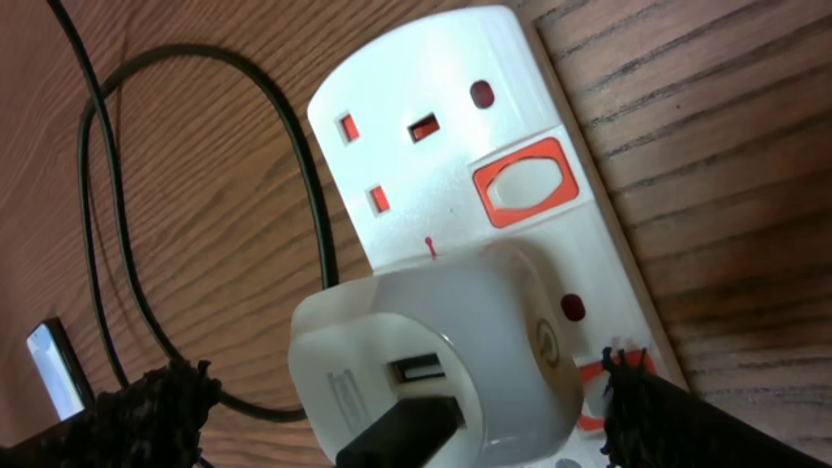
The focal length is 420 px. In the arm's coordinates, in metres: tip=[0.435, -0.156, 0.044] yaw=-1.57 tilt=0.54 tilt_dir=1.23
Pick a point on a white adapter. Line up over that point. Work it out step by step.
White adapter: at (441, 351)
Where the gripper would land: (411, 387)
Error right in the picture ≈ 0.011 m
Error up in the picture ≈ 0.016 m
Picture right, in the arm's axes = (cos(yaw), sin(yaw)) = (cos(-1.57), sin(-1.57)) = (0.001, -1.000)
Picture up, in the arm's axes = (-sin(yaw), cos(yaw)) = (1.000, 0.001)
Move = error right × picture right + error up × picture up = 0.011 × (0.001, -1.000) + 0.016 × (1.000, 0.001) = (0.016, -0.011) m
Target = tip + move = (0.435, -0.156) + (0.016, -0.011) = (0.451, -0.167) m
Length of the move = √(0.016² + (-0.011)²) = 0.019 m
Already lined up (within 0.02 m)? 0.019 < 0.02, so yes
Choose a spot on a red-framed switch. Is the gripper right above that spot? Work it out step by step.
Red-framed switch: at (525, 185)
Where the gripper would land: (411, 387)
Error right in the picture ≈ 0.015 m
Error up in the picture ≈ 0.044 m
Picture right, in the arm's axes = (cos(yaw), sin(yaw)) = (cos(-1.57), sin(-1.57)) = (0.001, -1.000)
Picture up, in the arm's axes = (-sin(yaw), cos(yaw)) = (1.000, 0.001)
Move = error right × picture right + error up × picture up = 0.015 × (0.001, -1.000) + 0.044 × (1.000, 0.001) = (0.044, -0.015) m
Target = tip + move = (0.435, -0.156) + (0.044, -0.015) = (0.479, -0.171) m
Length of the move = √(0.044² + (-0.015)²) = 0.046 m
Lined up (within 0.02 m)? 0.046 ≥ 0.02, so no
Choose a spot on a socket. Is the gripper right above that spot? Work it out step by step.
Socket: at (456, 90)
Where the gripper would land: (411, 387)
Error right in the picture ≈ -0.003 m
Error up in the picture ≈ 0.065 m
Picture right, in the arm's axes = (cos(yaw), sin(yaw)) = (cos(-1.57), sin(-1.57)) = (0.001, -1.000)
Picture up, in the arm's axes = (-sin(yaw), cos(yaw)) = (1.000, 0.001)
Move = error right × picture right + error up × picture up = -0.003 × (0.001, -1.000) + 0.065 × (1.000, 0.001) = (0.065, 0.003) m
Target = tip + move = (0.435, -0.156) + (0.065, 0.003) = (0.500, -0.153) m
Length of the move = √(0.065² + 0.003²) = 0.065 m
Lined up (within 0.02 m)? 0.065 ≥ 0.02, so no
